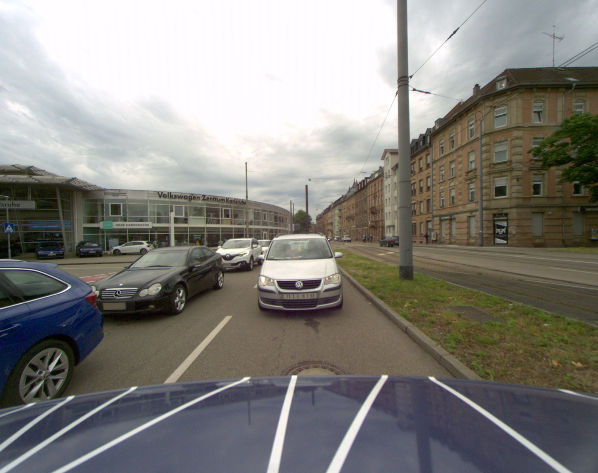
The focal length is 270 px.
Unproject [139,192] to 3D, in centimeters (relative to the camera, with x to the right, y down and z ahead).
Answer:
(-1834, -507, 3052)

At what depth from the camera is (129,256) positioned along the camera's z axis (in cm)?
2676

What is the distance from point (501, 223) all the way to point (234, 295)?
29717 mm

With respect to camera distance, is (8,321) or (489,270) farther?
(489,270)

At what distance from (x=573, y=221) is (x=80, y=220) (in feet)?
166

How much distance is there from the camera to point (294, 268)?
560 cm

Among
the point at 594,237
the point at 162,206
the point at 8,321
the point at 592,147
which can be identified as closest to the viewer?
the point at 8,321

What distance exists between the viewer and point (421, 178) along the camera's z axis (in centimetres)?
4205

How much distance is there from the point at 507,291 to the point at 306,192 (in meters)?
52.4

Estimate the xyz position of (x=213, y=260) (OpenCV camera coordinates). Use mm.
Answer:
(-2587, 737, 8032)

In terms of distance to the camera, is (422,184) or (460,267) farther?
(422,184)

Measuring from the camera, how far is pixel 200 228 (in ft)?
114

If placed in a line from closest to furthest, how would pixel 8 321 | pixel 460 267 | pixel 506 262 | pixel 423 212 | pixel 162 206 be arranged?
pixel 8 321, pixel 460 267, pixel 506 262, pixel 162 206, pixel 423 212

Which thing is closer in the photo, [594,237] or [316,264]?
[316,264]

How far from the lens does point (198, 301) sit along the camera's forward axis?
7273 mm

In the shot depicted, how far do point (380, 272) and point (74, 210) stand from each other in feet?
109

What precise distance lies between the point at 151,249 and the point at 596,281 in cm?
3193

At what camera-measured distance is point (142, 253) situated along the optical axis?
90.8 feet

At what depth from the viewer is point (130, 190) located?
30139 millimetres

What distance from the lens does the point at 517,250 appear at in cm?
2346

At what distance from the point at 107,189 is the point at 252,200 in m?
18.4

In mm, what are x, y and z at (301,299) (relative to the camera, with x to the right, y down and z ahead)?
(42, 1140, 4776)

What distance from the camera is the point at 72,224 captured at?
93.8 ft
